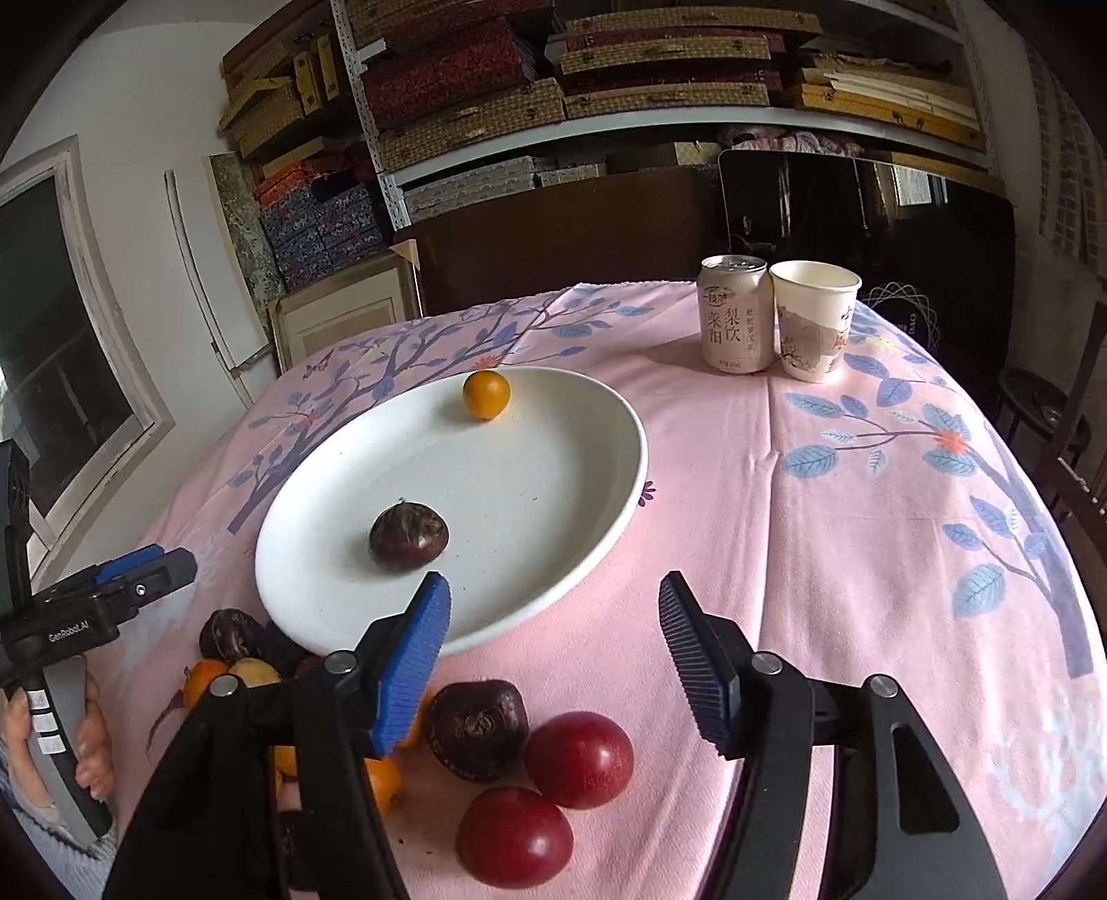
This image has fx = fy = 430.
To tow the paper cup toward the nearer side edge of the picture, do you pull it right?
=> yes
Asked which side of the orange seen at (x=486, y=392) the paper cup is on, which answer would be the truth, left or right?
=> right
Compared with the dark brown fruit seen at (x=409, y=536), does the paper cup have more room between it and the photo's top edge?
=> no
